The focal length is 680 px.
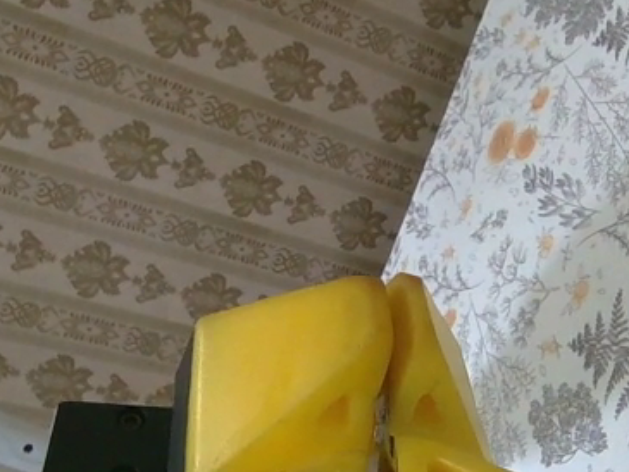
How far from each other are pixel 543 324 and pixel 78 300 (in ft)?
1.75

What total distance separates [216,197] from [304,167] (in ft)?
0.35

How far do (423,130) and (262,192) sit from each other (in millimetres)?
206

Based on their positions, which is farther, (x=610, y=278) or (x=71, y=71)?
(x=71, y=71)

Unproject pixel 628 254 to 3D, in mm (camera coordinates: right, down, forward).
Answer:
(192, 11, 398)

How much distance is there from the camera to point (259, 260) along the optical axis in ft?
2.66

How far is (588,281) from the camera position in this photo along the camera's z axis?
42.5cm

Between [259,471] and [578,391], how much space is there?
0.36 meters

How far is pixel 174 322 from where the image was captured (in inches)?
31.95

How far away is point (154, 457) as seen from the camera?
0.16m

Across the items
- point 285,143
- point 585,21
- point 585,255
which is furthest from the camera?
point 285,143

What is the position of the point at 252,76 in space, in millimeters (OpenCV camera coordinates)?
(-68, -177, 750)

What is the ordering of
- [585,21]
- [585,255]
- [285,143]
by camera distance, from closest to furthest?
[585,255] < [585,21] < [285,143]

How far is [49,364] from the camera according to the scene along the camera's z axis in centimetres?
79.6

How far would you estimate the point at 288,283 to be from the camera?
0.83m

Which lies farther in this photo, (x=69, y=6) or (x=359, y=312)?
(x=69, y=6)

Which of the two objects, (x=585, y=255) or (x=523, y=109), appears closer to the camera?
(x=585, y=255)

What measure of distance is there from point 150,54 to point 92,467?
63.6 centimetres

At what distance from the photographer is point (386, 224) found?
0.83 m

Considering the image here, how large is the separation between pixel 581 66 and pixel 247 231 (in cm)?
43.0

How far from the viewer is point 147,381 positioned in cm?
82.4

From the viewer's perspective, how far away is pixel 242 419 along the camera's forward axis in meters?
0.10

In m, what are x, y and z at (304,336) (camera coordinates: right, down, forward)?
(-0.001, 0.015, 0.101)
